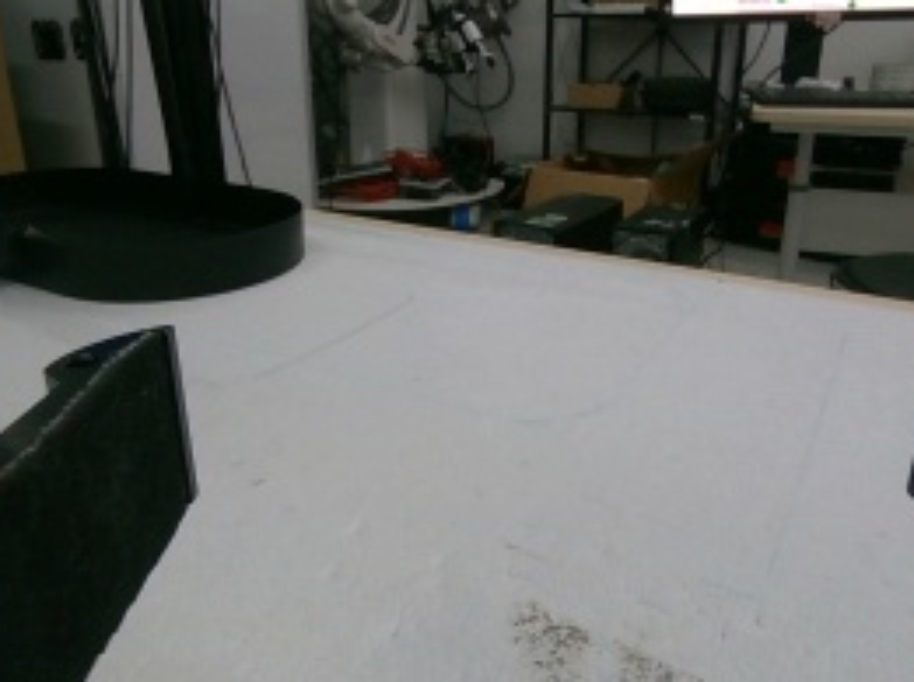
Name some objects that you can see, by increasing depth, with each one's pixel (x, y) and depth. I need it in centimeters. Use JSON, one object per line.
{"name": "black storage case", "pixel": [586, 222], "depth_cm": 177.6}
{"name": "white desk", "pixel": [460, 208], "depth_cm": 231.5}
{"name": "cardboard box", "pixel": [674, 180], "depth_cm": 255.2}
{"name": "cardboard box", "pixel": [583, 96], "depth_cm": 283.0}

